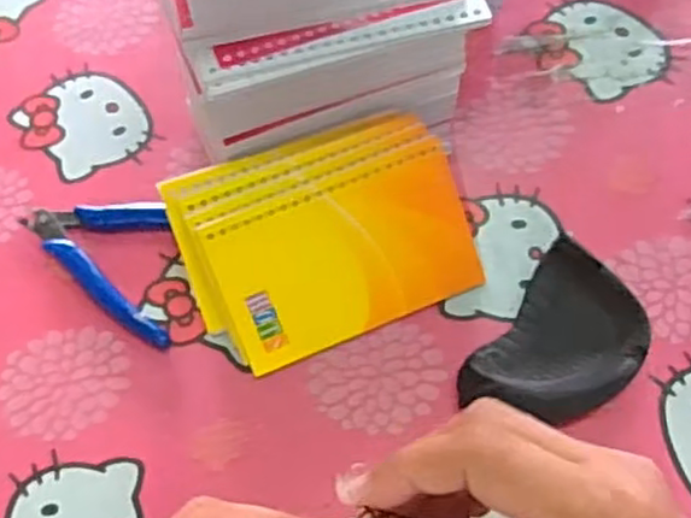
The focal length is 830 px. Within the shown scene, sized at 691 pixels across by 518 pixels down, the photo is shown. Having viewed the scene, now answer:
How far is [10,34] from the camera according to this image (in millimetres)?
562

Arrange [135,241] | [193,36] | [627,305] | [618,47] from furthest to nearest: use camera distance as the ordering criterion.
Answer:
[618,47]
[135,241]
[627,305]
[193,36]

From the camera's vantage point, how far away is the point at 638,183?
47.5 centimetres

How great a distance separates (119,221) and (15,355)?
95mm

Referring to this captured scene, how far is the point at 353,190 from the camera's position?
1.377 feet

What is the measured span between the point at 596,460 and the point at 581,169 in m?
0.292

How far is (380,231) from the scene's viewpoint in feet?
1.394

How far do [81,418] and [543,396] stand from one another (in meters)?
0.229

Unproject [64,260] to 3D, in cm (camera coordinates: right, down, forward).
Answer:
(-15.5, 0.2, 46.0)

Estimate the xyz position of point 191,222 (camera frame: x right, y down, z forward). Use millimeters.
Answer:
(-76, -17, 409)

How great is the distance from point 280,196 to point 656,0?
29.5cm

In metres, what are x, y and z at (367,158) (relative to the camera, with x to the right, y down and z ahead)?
(0.011, -0.050, 0.427)

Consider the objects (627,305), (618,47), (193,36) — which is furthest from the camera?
(618,47)

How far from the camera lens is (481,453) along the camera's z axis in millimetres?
212

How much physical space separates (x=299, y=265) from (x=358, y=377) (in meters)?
0.064

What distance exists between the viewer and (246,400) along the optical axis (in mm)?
417

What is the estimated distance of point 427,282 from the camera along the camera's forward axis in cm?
43.5

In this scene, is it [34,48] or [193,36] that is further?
[34,48]

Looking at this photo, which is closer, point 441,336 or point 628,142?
point 441,336

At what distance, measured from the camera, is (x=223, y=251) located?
40.7 cm

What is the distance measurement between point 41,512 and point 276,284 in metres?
0.159

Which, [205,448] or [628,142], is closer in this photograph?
[205,448]

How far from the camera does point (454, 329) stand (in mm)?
431
